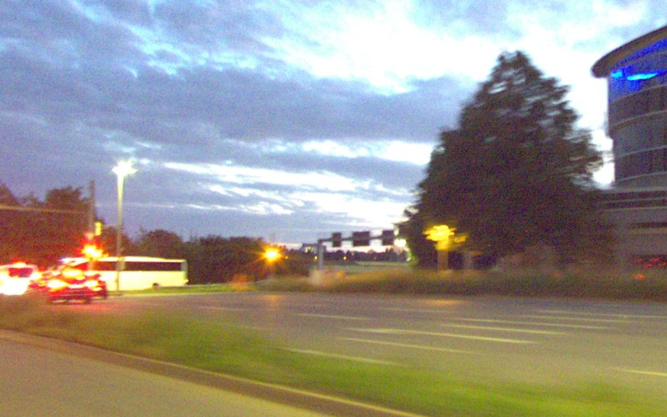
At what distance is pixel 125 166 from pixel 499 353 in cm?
5714

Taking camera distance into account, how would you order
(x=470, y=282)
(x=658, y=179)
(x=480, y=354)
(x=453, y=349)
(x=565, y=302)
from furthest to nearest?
(x=658, y=179), (x=470, y=282), (x=565, y=302), (x=453, y=349), (x=480, y=354)

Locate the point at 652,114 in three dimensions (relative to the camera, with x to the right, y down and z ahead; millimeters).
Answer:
(20115, -5825, 38457)

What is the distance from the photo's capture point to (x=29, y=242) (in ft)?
281

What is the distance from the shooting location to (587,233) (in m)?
29.2

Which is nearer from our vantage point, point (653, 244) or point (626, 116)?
point (653, 244)

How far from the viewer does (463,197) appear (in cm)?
3331

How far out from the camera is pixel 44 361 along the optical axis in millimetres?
10353

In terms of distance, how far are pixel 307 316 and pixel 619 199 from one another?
79.7 feet

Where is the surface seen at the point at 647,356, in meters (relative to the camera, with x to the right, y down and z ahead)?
(4.79, 2.18, 9.11)

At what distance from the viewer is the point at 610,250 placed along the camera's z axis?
30.5 metres

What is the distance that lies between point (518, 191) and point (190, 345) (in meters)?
23.8

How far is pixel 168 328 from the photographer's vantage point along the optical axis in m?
9.80

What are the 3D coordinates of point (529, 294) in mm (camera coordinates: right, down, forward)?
(7700, 3247, 24173)

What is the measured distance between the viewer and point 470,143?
108 feet

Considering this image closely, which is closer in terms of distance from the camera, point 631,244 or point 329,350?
point 329,350

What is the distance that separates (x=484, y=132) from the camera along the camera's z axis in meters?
32.1

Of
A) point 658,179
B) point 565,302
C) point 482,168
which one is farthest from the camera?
point 658,179

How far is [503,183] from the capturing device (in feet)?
99.4

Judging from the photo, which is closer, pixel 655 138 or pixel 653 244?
pixel 653 244

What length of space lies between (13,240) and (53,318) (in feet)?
255

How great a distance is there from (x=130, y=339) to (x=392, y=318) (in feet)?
24.9

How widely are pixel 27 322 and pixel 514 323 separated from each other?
10.1 metres
